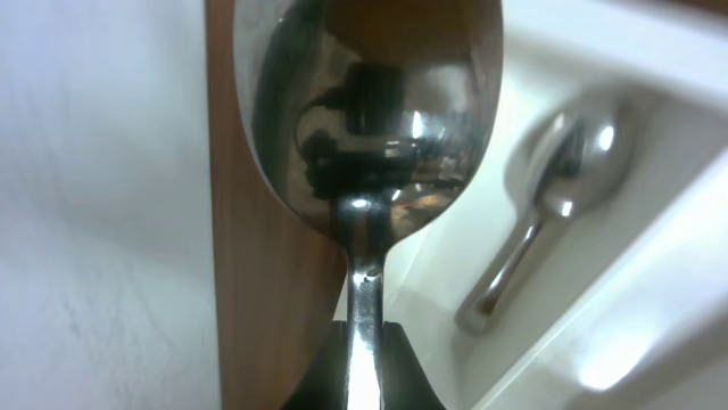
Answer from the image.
measured distance the surface at (536, 306) to the surface at (38, 37) - 30.5 centimetres
3D dist the surface at (555, 44) to the surface at (92, 25) - 23.9 centimetres
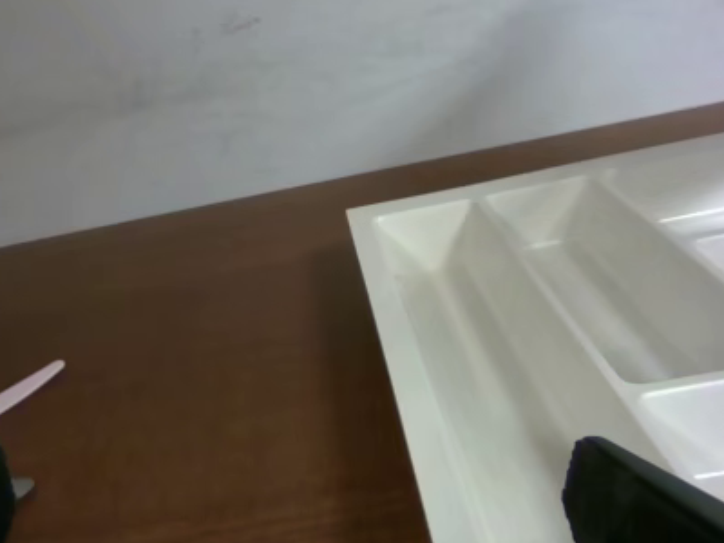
measured distance the surface at (323, 20) to the surface at (20, 404) - 41.1 centimetres
3D dist the surface at (257, 190) to the surface at (263, 395) - 30.8 centimetres
